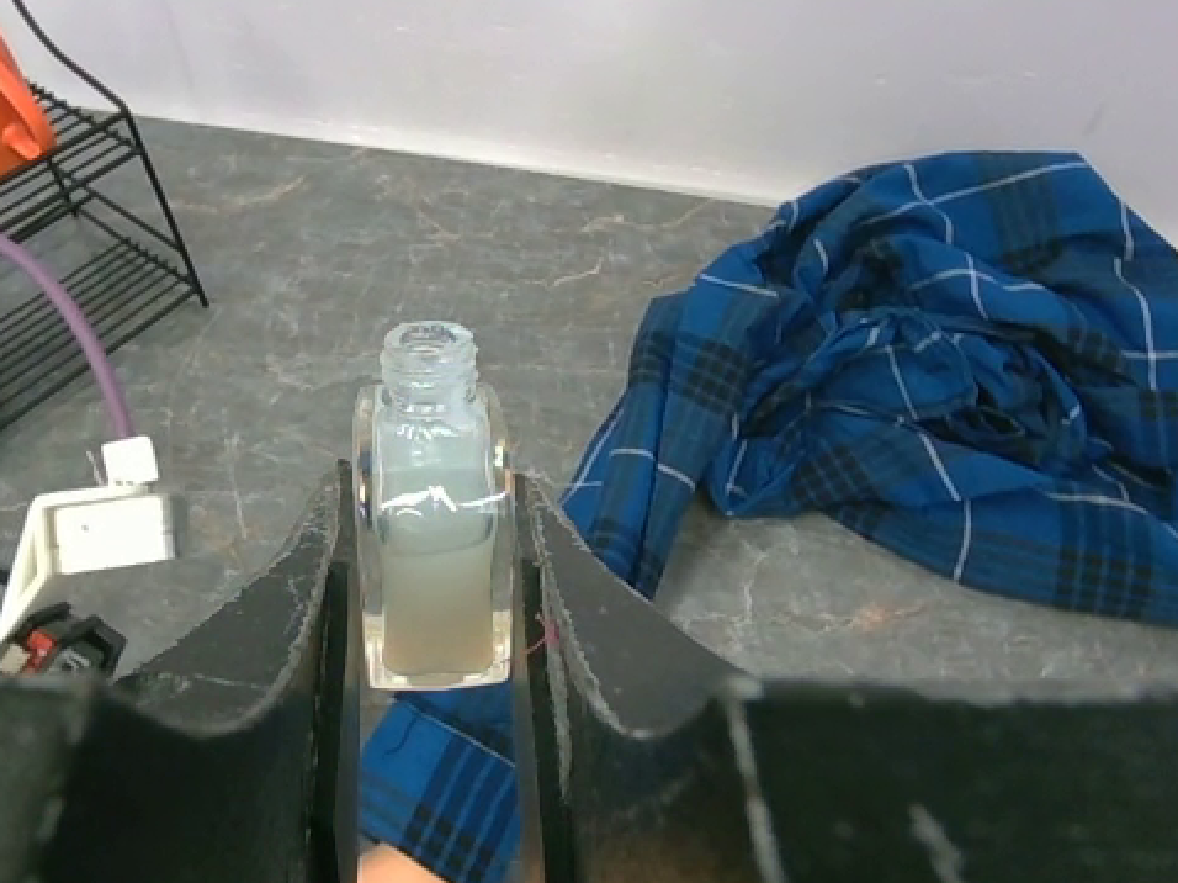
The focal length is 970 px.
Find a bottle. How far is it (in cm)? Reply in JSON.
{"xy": [437, 504], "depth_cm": 11.8}
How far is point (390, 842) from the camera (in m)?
0.402
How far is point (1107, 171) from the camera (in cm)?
66.0
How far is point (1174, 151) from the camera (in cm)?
63.6
